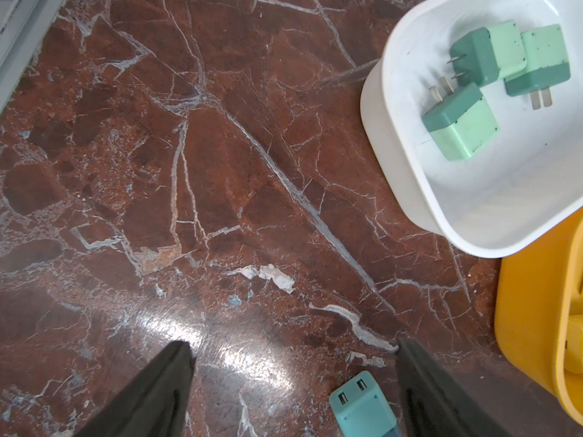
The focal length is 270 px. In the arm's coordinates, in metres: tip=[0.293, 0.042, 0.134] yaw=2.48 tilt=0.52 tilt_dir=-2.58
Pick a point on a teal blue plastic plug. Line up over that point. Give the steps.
Teal blue plastic plug: pixel (365, 418)
Spot straight below the gripper: (263, 269)
Gap right in the image ≈ 0.075 m
Gap up in the image ≈ -0.104 m
Image right, in the arm's axes = (cos(yaw), sin(yaw)) = (cos(2.48), sin(2.48)) = (-0.789, 0.614)
Image up, in the arm's axes = (-sin(yaw), cos(yaw)) = (-0.614, -0.789)
Move = gap right · image right + gap up · image up = 0.075 · (-0.789, 0.614) + (-0.104) · (-0.614, -0.789) = (0.005, 0.128) m
Goal = tip + move = (0.293, 0.042) + (0.005, 0.128) = (0.298, 0.170) m
Distance to move = √(0.005² + 0.128²) = 0.128 m
Already lined up (within 0.02 m)? 0.128 ≥ 0.02, so no
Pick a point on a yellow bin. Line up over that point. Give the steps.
Yellow bin: pixel (549, 281)
Spot straight below the gripper: (263, 269)
Gap right in the image ≈ 0.205 m
Gap up in the image ≈ -0.006 m
Image right, in the arm's axes = (cos(yaw), sin(yaw)) = (cos(2.48), sin(2.48)) = (-0.789, 0.614)
Image up, in the arm's axes = (-sin(yaw), cos(yaw)) = (-0.614, -0.789)
Move = gap right · image right + gap up · image up = 0.205 · (-0.789, 0.614) + (-0.006) · (-0.614, -0.789) = (-0.158, 0.131) m
Goal = tip + move = (0.293, 0.042) + (-0.158, 0.131) = (0.135, 0.173) m
Distance to move = √((-0.158)² + 0.131²) = 0.205 m
Already lined up (within 0.02 m)? 0.205 ≥ 0.02, so no
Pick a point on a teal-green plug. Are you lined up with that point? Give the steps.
Teal-green plug: pixel (460, 122)
Spot straight below the gripper: (263, 269)
Gap right in the image ≈ 0.151 m
Gap up in the image ≈ 0.107 m
Image right, in the arm's axes = (cos(yaw), sin(yaw)) = (cos(2.48), sin(2.48)) = (-0.789, 0.614)
Image up, in the arm's axes = (-sin(yaw), cos(yaw)) = (-0.614, -0.789)
Move = gap right · image right + gap up · image up = 0.151 · (-0.789, 0.614) + 0.107 · (-0.614, -0.789) = (-0.185, 0.008) m
Goal = tip + move = (0.293, 0.042) + (-0.185, 0.008) = (0.108, 0.050) m
Distance to move = √((-0.185)² + 0.008²) = 0.185 m
Lined up (within 0.02 m)? 0.185 ≥ 0.02, so no
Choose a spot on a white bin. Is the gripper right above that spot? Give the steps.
White bin: pixel (492, 200)
Spot straight below the gripper: (263, 269)
Gap right in the image ≈ 0.199 m
Gap up in the image ≈ 0.051 m
Image right, in the arm's axes = (cos(yaw), sin(yaw)) = (cos(2.48), sin(2.48)) = (-0.789, 0.614)
Image up, in the arm's axes = (-sin(yaw), cos(yaw)) = (-0.614, -0.789)
Move = gap right · image right + gap up · image up = 0.199 · (-0.789, 0.614) + 0.051 · (-0.614, -0.789) = (-0.188, 0.082) m
Goal = tip + move = (0.293, 0.042) + (-0.188, 0.082) = (0.105, 0.124) m
Distance to move = √((-0.188)² + 0.082²) = 0.205 m
Lined up (within 0.02 m)? 0.205 ≥ 0.02, so no
